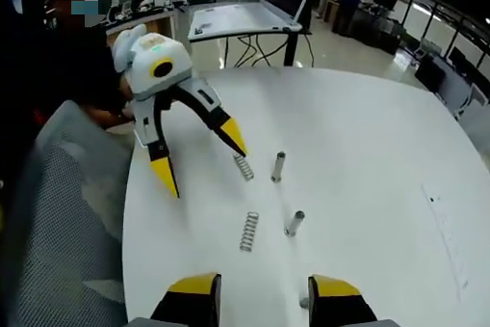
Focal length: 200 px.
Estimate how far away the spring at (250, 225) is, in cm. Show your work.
True size ~ 5.4 cm
Endpoints: (245, 250), (253, 212)
Size in the image = sqrt((253 - 245)**2 + (250 - 212)**2) = 39 px
Depth = focal length * true size / size in the image = 200 * 5.4 / 39 = 27.7 cm
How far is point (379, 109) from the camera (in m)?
0.467
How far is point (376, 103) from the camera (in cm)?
48.0
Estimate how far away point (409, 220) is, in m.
0.299
